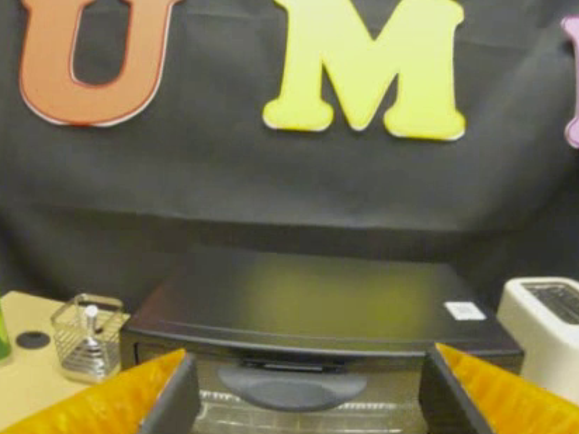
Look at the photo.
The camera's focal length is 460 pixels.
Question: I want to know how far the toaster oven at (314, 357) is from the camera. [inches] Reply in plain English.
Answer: From the viewpoint of this photo, the toaster oven at (314, 357) is 12.8 inches away.

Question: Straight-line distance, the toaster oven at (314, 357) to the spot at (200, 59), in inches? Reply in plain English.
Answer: The segment joining the toaster oven at (314, 357) and the spot at (200, 59) has a length of 23.1 inches.

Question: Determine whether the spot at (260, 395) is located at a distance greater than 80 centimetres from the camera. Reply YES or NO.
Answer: NO

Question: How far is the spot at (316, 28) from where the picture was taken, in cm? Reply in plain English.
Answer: The spot at (316, 28) appears at a camera distance of 71.7 centimetres.

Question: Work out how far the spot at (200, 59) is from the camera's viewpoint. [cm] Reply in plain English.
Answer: The spot at (200, 59) lies at roughly 70.6 centimetres from the camera.

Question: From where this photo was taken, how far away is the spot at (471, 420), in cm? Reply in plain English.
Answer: From the viewpoint of this photo, the spot at (471, 420) is 9.7 centimetres away.

